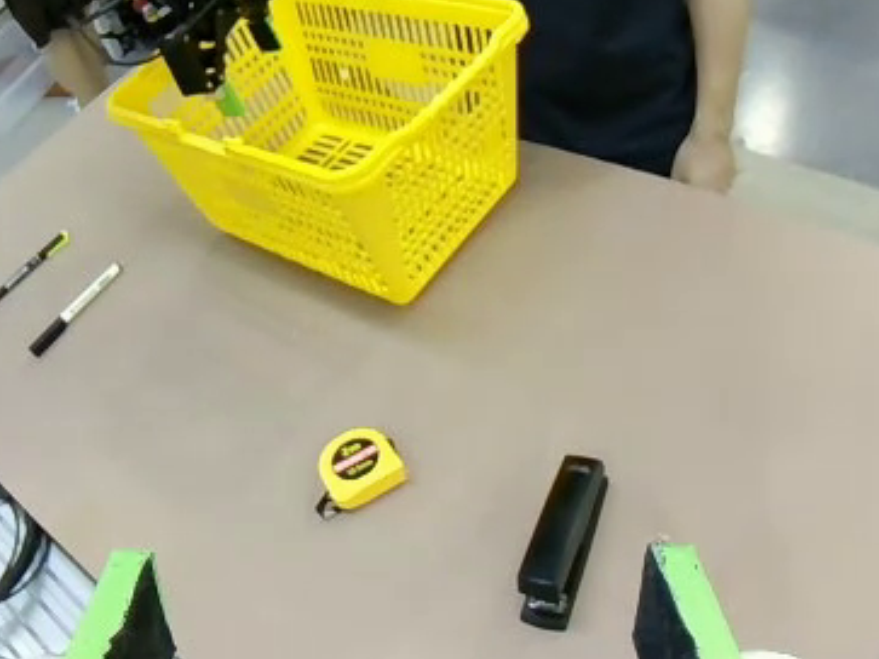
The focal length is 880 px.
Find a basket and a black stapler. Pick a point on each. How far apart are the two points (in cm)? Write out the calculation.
Basket: at (301, 180), depth ≈ 65.3 cm
Black stapler: at (570, 514), depth ≈ 56.8 cm
Difference in the image plane ≈ 29.8 cm
Depth difference = 65.3 − 56.8 = 8.5 cm
Total distance = √(difference in the image plane² + depth difference²) = √(29.8² + 8.5²) = 31.0 cm
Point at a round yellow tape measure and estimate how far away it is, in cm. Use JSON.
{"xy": [359, 463], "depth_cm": 66.9}
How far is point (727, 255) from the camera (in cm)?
72.7
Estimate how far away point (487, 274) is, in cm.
78.8
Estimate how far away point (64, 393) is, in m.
0.839
